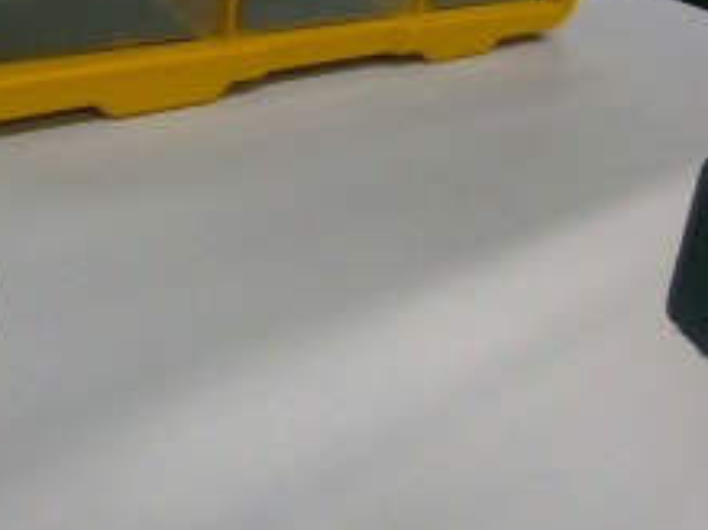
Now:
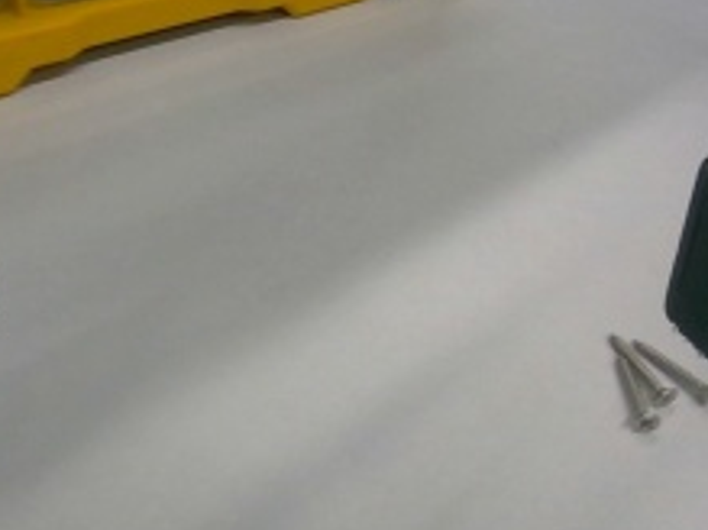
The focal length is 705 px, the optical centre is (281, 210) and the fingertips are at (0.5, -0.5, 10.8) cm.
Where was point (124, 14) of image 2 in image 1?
[302, 46]
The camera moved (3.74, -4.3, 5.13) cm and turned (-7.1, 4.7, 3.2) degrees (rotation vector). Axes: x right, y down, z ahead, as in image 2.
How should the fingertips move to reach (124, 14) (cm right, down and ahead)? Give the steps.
In image 1: (302, 46)
Lens distortion: small
With the camera's turn undone = (302, 46) rotated by (7.1, -4.7, -3.2) degrees = (232, -49)
Parallax in x = 232 - 124 = 108 px
Pixels from centre = 232 - 281 = -49 px
Depth = (focal length * move right - pixels from centre * move ahead) / parallax = (705 * 3.74 - (-49) * 5.13) / 108 = (2636.7 - (-251.37)) / 108 = 2888.07 / 108 = 26.7 cm
Right of the camera = (x - centre x) * depth / focal length = (124 - 281) * 26.7 / 705 = -5.9 cm
Down from the camera = (y - centre y) * depth / focal length = (14 - 210) * 26.7 / 705 = -7.4 cm
From the fingertips = (right, down, depth) - fingertips = (-5.9, -7.4, 26.7) - (0.5, -0.5, 10.8) = (-6.4, -6.9, 15.9) cm
If I closed now, would that point be between the fingertips? no
